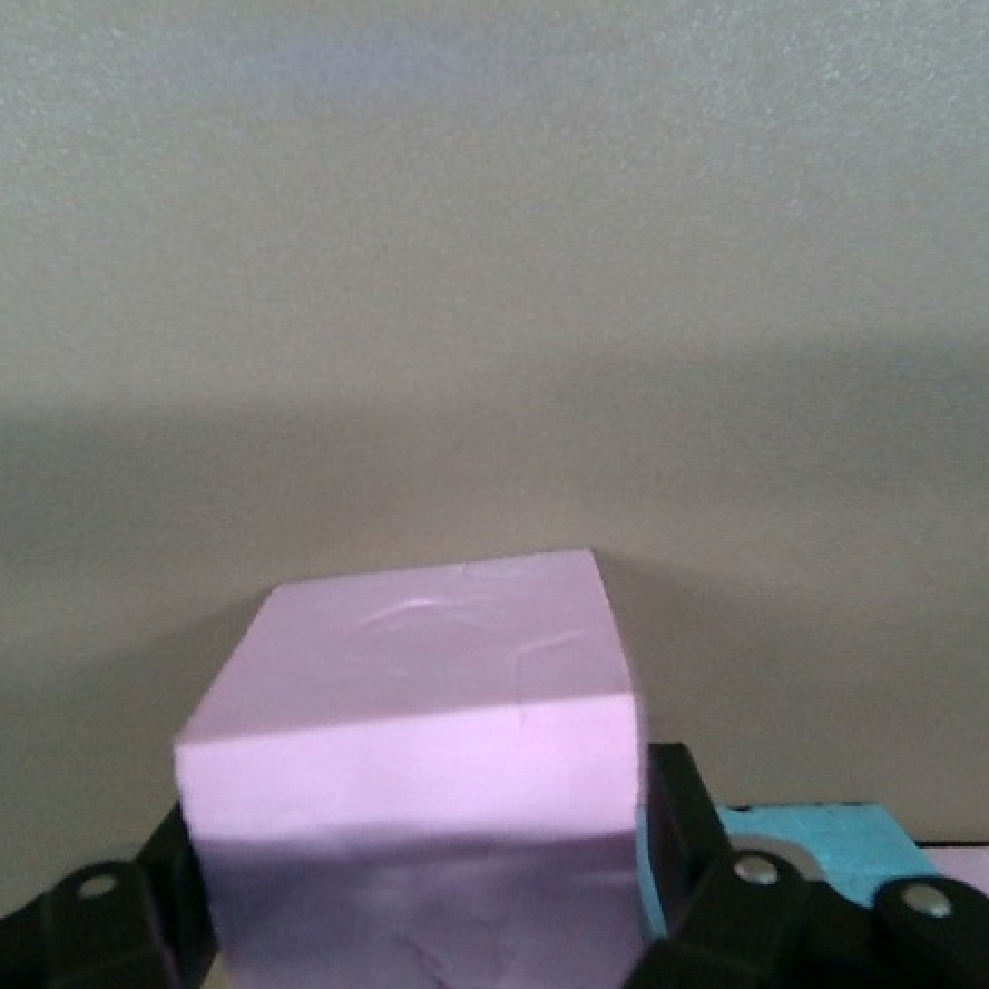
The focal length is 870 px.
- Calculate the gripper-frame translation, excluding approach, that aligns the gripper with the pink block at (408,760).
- Left 0.4 centimeters / up 2.3 centimeters
